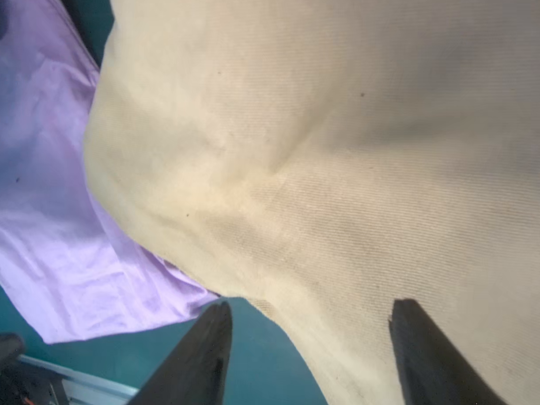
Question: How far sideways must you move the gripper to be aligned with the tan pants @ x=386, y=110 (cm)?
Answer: right 3.3

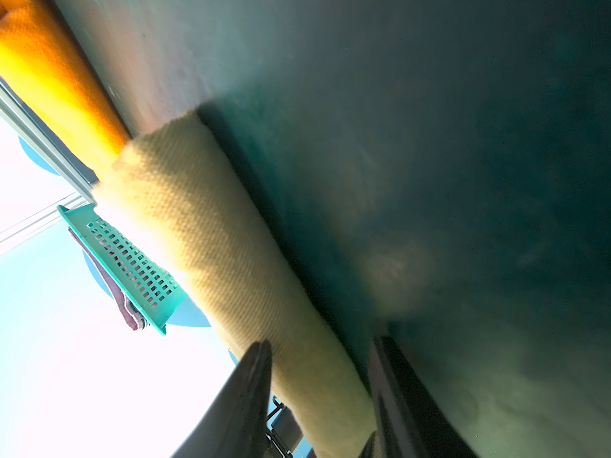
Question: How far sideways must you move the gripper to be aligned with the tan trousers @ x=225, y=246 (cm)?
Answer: left 3.5

